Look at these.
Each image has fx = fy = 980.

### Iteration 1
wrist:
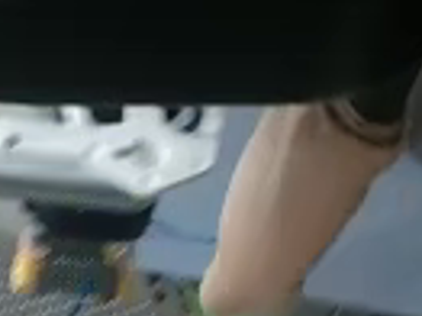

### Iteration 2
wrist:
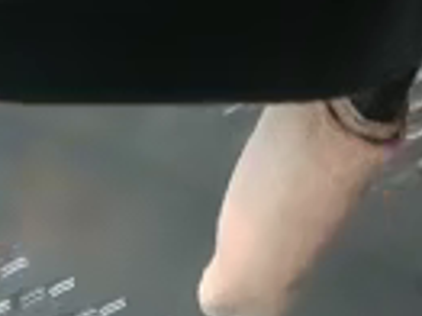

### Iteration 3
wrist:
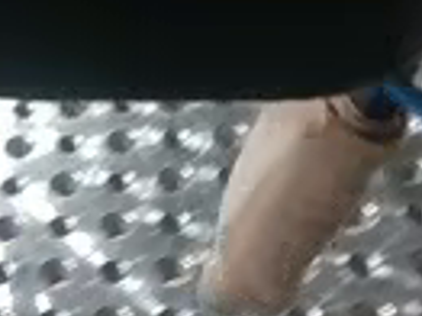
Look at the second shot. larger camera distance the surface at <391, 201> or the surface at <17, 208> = The surface at <391, 201>
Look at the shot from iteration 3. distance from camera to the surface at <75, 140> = 26.3 centimetres
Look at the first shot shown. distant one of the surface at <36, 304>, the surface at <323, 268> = The surface at <323, 268>
